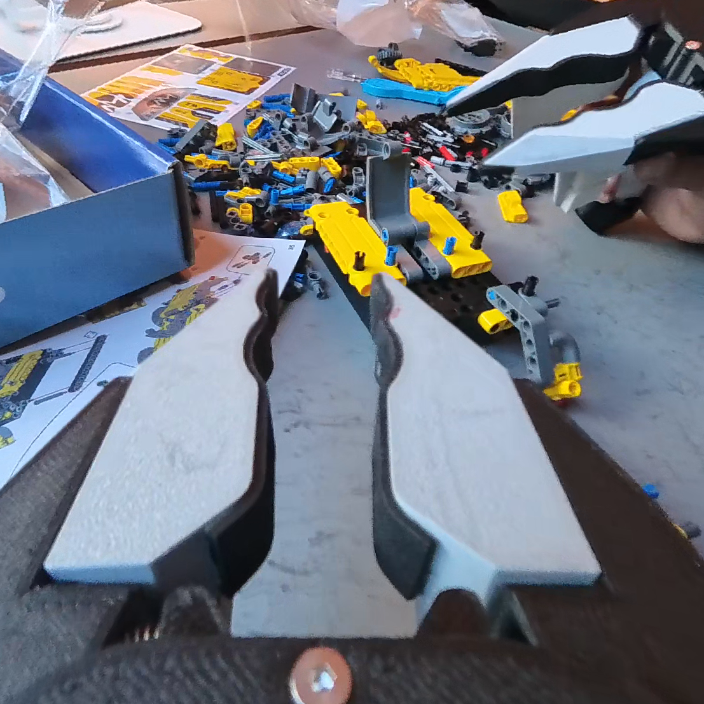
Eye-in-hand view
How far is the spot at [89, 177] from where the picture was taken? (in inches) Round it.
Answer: Around 12 in.
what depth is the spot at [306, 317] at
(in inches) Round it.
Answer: Around 10 in.
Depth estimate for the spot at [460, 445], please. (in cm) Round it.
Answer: Around 8 cm.
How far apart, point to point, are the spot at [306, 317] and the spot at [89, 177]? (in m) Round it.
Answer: Around 0.16 m.
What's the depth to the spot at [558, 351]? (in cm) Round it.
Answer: Around 24 cm.
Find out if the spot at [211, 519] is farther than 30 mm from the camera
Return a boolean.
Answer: True
